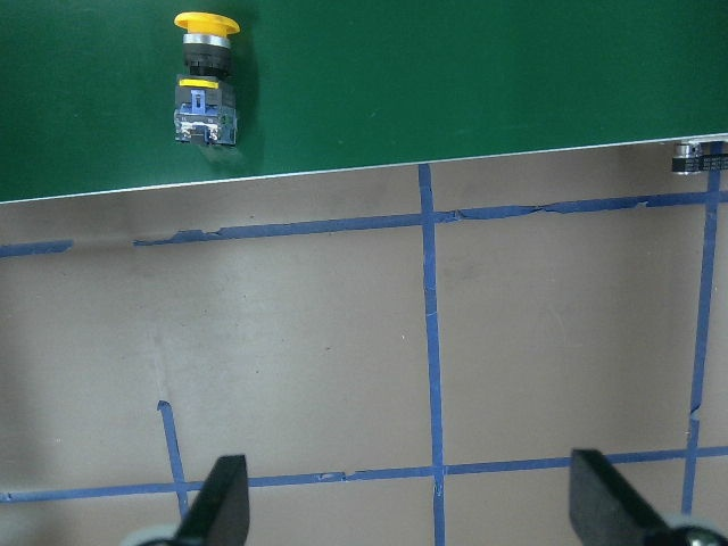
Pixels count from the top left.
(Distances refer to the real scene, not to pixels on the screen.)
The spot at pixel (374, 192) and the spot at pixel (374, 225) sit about 0.027 m from each other.
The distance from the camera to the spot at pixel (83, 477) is 0.499 m.
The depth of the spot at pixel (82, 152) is 0.358 m.
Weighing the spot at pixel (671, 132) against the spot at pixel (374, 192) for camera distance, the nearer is the spot at pixel (671, 132).
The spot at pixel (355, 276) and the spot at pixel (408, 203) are 0.077 m apart.
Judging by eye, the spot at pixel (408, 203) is 0.438 m from the camera.
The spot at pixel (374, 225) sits 0.443 m from the camera.
